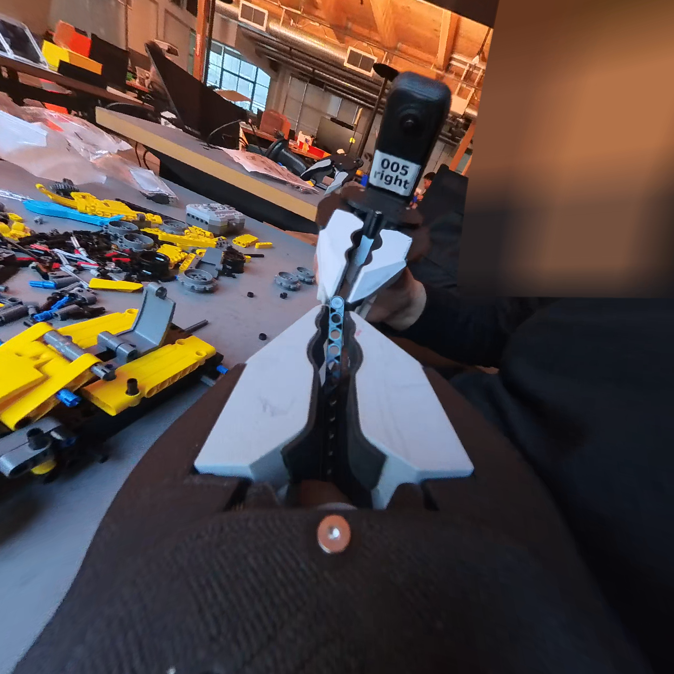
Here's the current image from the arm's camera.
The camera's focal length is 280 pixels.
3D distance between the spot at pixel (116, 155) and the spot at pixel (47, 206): 7.3 in
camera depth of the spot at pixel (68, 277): 9.9 in
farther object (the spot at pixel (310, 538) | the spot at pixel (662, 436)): the spot at pixel (662, 436)
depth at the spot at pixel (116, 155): 18.1 in
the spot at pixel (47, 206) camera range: 13.3 in
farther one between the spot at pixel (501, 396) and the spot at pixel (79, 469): the spot at pixel (501, 396)
